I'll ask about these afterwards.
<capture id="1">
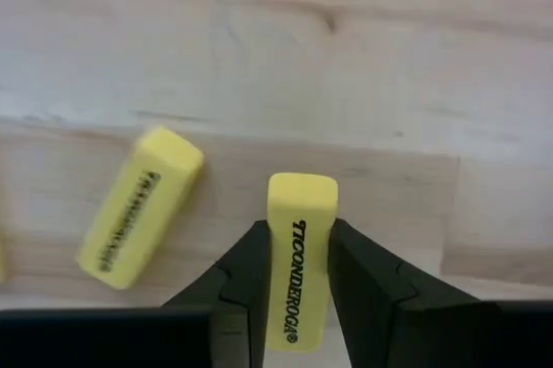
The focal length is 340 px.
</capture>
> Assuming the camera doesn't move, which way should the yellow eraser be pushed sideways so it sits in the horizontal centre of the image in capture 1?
right
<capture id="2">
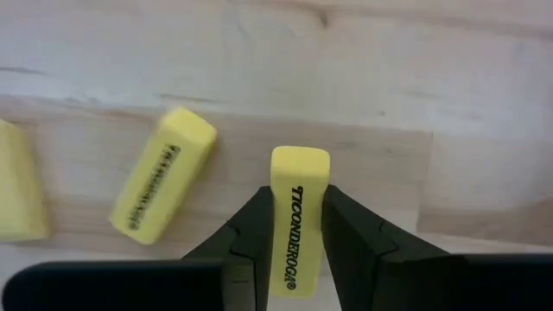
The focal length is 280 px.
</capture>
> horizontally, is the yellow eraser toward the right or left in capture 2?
left
